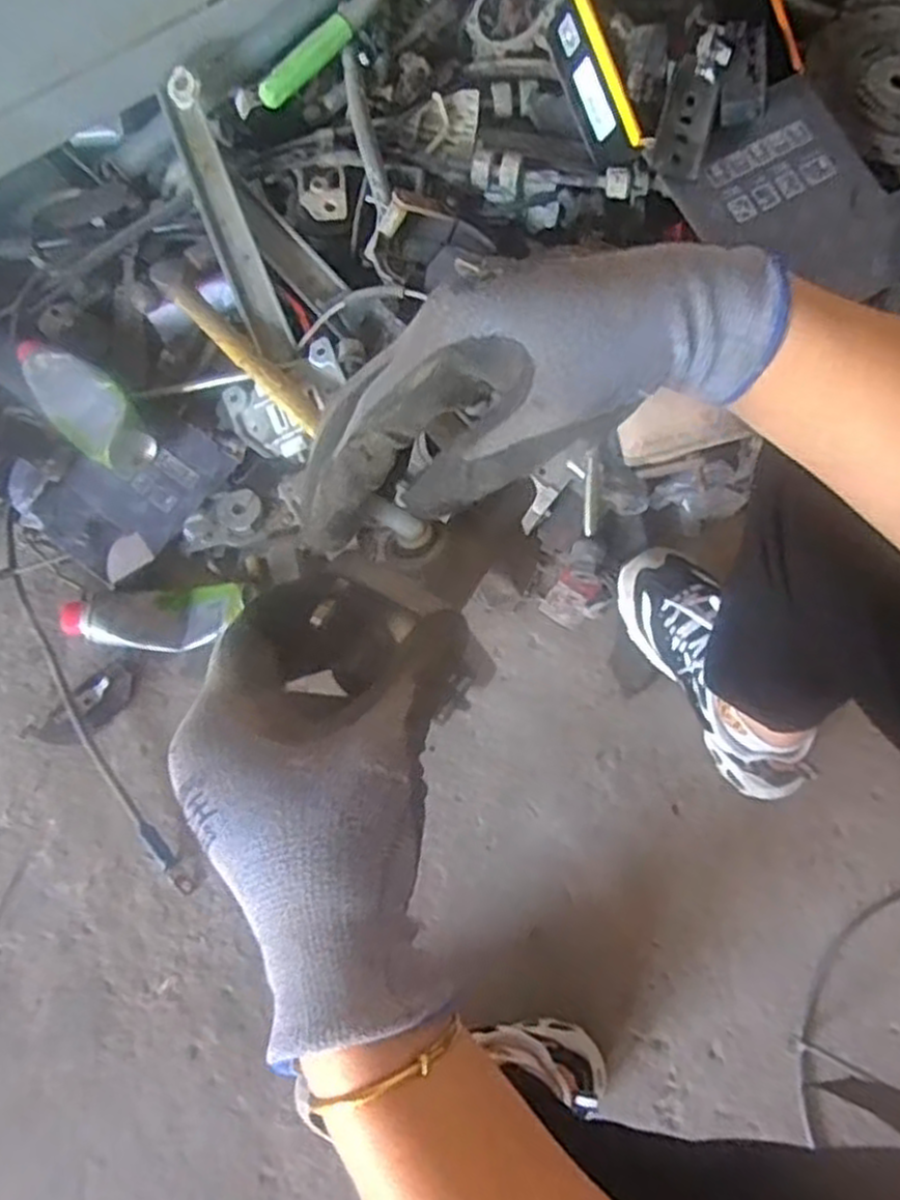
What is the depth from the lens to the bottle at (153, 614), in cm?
85.9
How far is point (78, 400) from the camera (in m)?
0.844
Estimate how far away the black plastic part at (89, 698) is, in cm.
84.4
